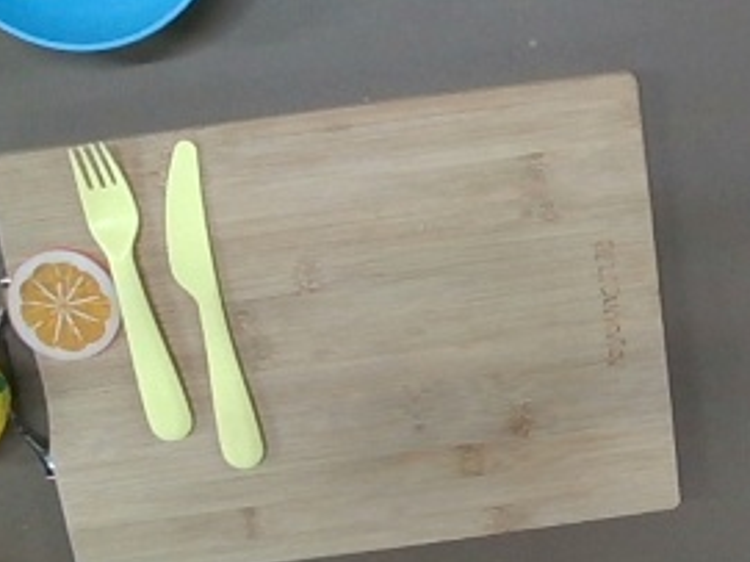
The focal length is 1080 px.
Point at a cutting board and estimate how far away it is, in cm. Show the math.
Location: (427, 358)
Endpoints: (14, 376), (659, 289)
Apparent span = √((659 - 14)² + (376 - 289)²) = 651 px
True span ≈ 34.2 cm
Distance = focal length × true span / apparent span = 1080 × 34.2 / 651 = 56.7 cm
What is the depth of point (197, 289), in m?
0.547
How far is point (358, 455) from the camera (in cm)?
57.1
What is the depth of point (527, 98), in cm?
53.8
